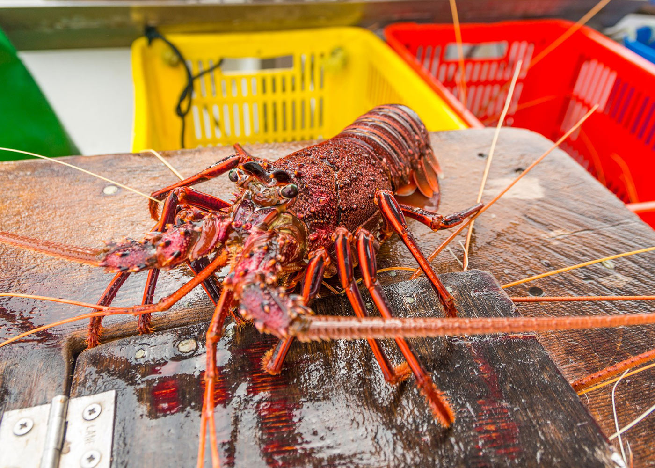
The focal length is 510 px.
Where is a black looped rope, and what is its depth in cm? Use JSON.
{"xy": [191, 76], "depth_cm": 63.6}
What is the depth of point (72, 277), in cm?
38.0
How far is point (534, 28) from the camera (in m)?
0.730
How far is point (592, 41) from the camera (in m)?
0.673
